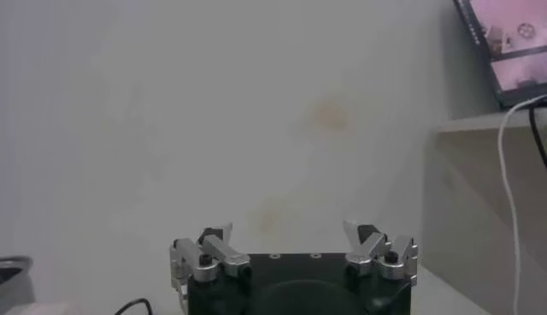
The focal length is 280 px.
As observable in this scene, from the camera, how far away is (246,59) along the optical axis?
535 millimetres

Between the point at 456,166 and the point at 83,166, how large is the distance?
734 millimetres

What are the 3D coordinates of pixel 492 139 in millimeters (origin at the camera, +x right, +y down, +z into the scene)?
(423, -41, 550)

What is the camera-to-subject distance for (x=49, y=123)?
0.507 meters

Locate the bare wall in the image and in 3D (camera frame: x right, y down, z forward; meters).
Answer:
(256,111), at (-0.038, -0.093, 0.542)

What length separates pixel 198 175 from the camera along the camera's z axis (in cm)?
53.4

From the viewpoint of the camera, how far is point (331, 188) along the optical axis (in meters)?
0.565

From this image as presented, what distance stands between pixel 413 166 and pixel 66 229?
0.679 m

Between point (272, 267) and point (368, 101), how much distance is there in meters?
0.485

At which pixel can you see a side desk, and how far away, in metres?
(491, 128), 0.423 metres

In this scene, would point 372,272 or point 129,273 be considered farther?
point 129,273

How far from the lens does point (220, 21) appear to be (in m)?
0.526

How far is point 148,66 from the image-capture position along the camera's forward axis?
0.515 m

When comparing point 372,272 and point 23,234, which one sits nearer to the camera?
point 372,272

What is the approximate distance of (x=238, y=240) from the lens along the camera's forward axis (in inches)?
21.53

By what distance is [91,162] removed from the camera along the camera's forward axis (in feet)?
1.688

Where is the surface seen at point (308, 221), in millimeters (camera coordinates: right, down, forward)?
(62, 119, 562)

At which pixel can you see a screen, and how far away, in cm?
(505, 43), 51.4 cm

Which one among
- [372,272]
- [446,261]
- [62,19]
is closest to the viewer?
[372,272]

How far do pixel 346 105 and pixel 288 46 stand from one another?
0.161 metres
